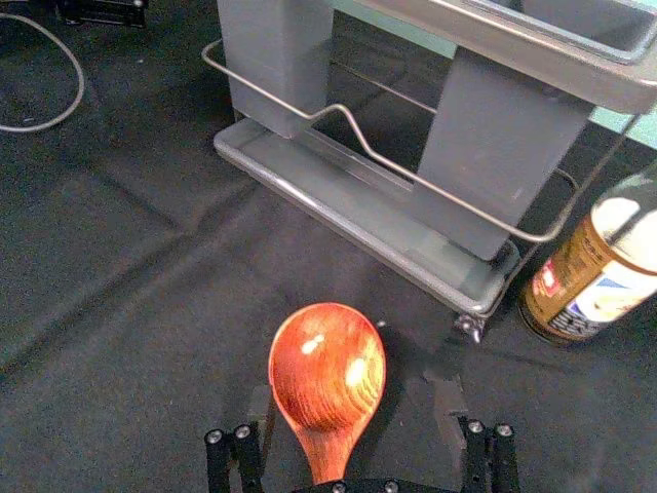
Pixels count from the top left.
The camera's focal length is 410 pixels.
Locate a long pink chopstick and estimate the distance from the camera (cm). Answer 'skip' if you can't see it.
skip
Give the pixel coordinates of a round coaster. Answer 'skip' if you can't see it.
skip
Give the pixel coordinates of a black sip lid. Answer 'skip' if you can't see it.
skip
